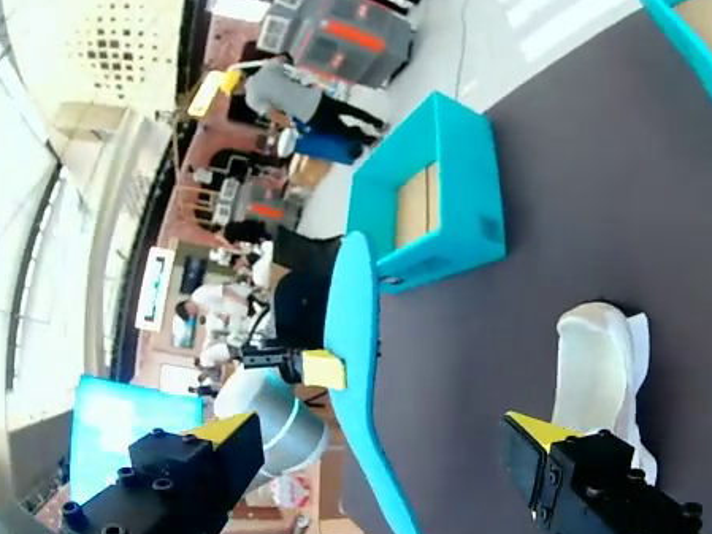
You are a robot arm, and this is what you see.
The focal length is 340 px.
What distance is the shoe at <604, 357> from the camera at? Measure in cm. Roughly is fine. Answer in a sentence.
The camera is separated from the shoe at <604, 357> by 25 cm.

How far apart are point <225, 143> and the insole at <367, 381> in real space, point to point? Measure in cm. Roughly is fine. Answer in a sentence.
Going straight from point <225, 143> to the insole at <367, 381> covers 762 cm.

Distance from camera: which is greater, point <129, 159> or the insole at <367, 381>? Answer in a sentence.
Of the pair point <129, 159> and the insole at <367, 381>, the one farther out is point <129, 159>.

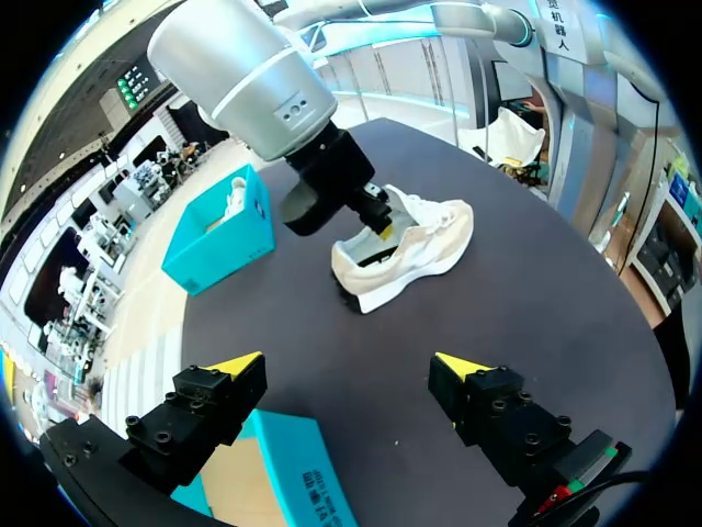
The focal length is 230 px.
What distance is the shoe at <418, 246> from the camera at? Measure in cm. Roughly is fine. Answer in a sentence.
The camera is separated from the shoe at <418, 246> by 34 cm.

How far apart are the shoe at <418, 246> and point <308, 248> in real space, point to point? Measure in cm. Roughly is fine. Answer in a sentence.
Going straight from the shoe at <418, 246> to point <308, 248> covers 27 cm.

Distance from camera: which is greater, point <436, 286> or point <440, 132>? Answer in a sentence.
Of the pair point <436, 286> and point <440, 132>, the one farther out is point <440, 132>.

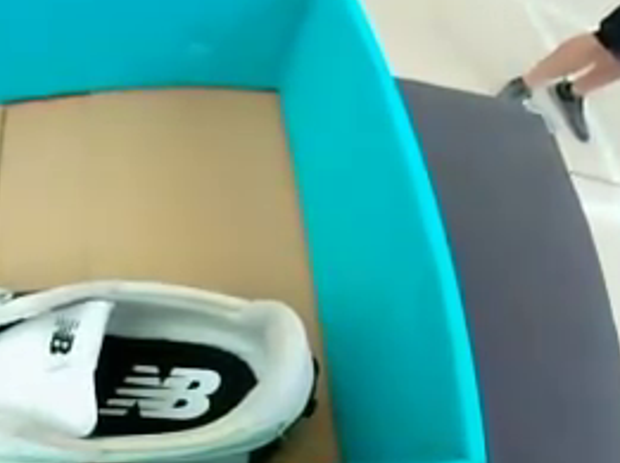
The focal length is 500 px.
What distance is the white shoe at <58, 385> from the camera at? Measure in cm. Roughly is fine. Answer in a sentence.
The camera is separated from the white shoe at <58, 385> by 16 cm.

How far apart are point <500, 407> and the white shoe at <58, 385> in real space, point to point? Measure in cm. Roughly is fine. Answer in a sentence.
Going straight from point <500, 407> to the white shoe at <58, 385> covers 31 cm.

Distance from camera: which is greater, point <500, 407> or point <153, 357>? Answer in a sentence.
Of the pair point <500, 407> and point <153, 357>, the one farther out is point <500, 407>.

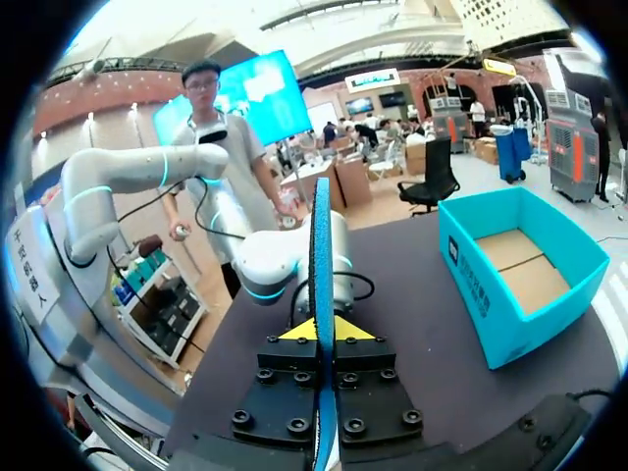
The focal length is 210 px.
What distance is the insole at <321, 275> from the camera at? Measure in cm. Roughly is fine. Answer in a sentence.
The camera is separated from the insole at <321, 275> by 9 cm.

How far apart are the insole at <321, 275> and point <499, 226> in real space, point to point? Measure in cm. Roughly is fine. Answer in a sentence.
Going straight from the insole at <321, 275> to point <499, 226> covers 62 cm.

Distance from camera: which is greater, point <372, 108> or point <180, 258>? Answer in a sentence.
Of the pair point <372, 108> and point <180, 258>, the one farther out is point <372, 108>.

